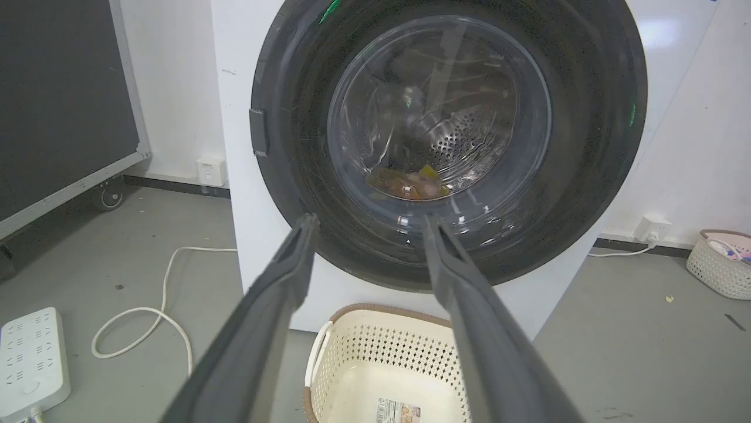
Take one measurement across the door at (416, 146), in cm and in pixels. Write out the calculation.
Actual size: about 49.5 cm
Endpoints: (251, 146), (638, 146)
Size in the image = 638 - 251 = 387 px
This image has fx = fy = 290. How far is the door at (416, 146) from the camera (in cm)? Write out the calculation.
Depth = focal length * actual size / size in the image = 290 * 49.5 / 387 = 37.1 cm
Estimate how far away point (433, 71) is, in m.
0.390
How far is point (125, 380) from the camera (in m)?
0.528
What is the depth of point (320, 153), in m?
0.426
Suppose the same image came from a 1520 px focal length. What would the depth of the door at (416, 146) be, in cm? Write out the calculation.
Depth = focal length * actual size / size in the image = 1520 * 49.5 / 387 = 194.4 cm
